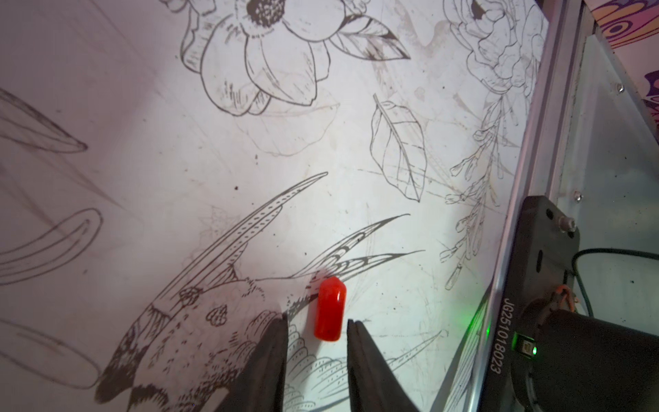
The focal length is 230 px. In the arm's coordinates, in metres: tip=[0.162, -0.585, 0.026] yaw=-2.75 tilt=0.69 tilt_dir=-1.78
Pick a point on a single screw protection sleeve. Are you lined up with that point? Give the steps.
Single screw protection sleeve: at (330, 308)
Where the gripper would land if lowered straight down: (315, 329)
Gap right in the picture ≈ 0.006 m
Gap up in the picture ≈ 0.008 m
Picture right, in the arm's axes = (cos(yaw), sin(yaw)) = (cos(-2.75), sin(-2.75)) = (-0.924, -0.382)
Picture up, in the arm's axes = (-sin(yaw), cos(yaw)) = (0.382, -0.924)
Move = gap right * picture right + gap up * picture up = 0.006 * (-0.924, -0.382) + 0.008 * (0.382, -0.924) = (-0.002, -0.010) m
Target = tip + move = (0.162, -0.585) + (-0.002, -0.010) = (0.160, -0.595) m
Distance to move = sqrt((-0.002)^2 + (-0.010)^2) = 0.010 m
Lined up (within 0.02 m)? 0.010 < 0.02, so yes
